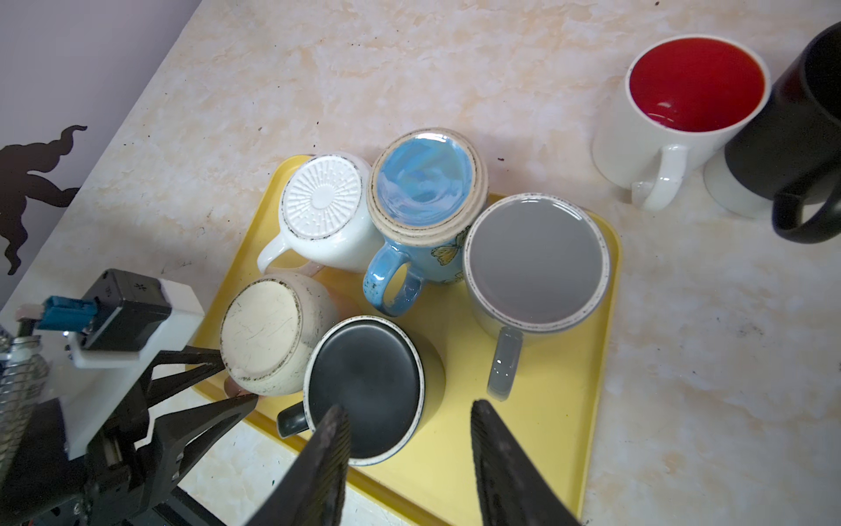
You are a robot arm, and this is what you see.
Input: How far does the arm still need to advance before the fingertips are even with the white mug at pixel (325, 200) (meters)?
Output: 0.174
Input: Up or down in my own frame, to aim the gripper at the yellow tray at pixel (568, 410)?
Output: down
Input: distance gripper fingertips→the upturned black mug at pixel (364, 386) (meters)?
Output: 0.097
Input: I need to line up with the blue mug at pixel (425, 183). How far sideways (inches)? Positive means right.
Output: 0.6
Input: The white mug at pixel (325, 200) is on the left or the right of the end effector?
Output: left
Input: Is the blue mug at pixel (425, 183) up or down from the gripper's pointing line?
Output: up
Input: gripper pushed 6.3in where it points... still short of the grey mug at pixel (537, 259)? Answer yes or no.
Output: no
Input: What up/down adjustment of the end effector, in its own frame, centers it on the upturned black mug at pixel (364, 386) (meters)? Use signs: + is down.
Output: 0.066
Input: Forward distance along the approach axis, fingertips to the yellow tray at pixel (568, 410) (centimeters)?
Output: 8.9
